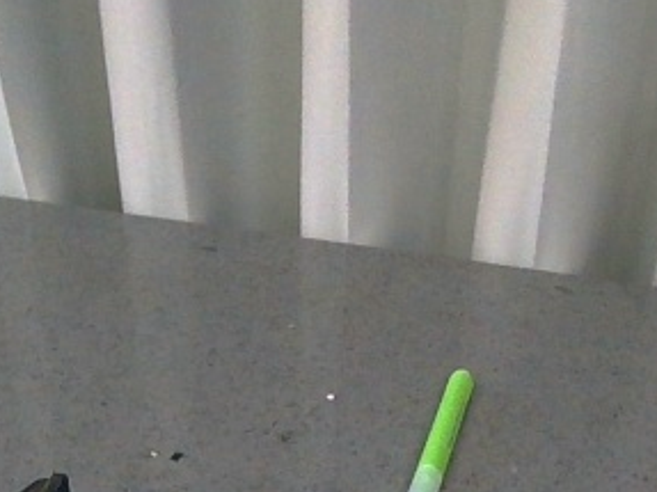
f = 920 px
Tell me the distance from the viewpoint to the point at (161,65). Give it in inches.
28.2 inches
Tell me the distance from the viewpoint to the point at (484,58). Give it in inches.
26.7 inches
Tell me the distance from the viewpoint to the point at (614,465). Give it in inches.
20.2 inches
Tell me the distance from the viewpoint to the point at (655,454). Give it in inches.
20.6 inches
